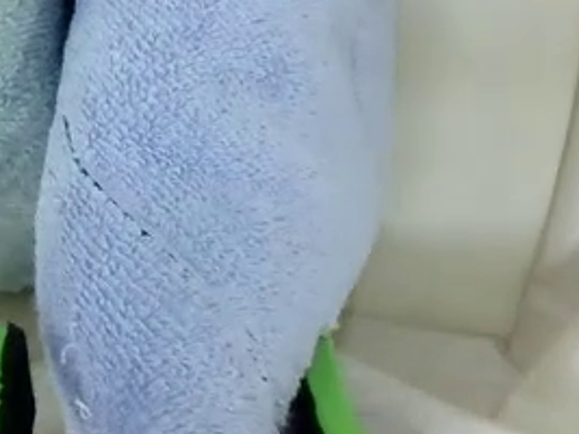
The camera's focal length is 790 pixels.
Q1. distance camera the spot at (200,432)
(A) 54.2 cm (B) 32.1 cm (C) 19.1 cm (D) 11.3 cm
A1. (D)

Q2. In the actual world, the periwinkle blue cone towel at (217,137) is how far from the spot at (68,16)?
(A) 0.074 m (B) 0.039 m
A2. (A)

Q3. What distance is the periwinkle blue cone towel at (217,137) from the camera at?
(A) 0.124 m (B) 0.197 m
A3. (A)

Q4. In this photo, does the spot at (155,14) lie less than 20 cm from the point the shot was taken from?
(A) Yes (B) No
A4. (A)

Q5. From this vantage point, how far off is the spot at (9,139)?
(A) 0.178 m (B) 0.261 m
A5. (A)

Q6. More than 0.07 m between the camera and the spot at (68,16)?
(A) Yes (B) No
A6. (A)

